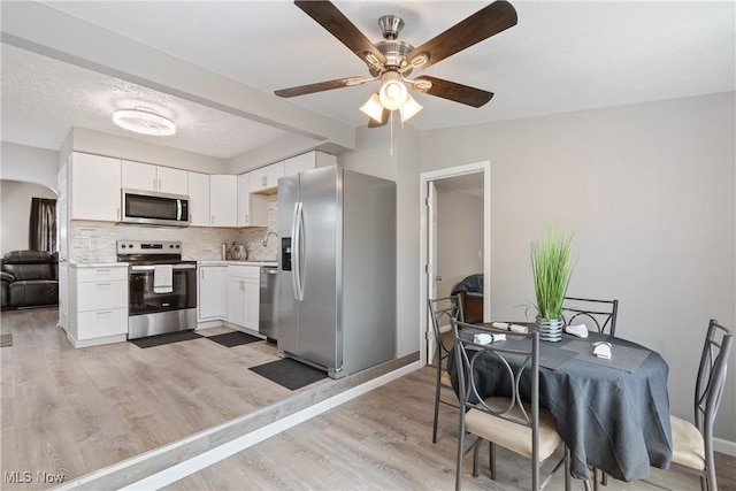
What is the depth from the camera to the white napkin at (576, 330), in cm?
203.9
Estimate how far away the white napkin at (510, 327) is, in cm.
214.8
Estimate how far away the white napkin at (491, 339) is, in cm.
183.0
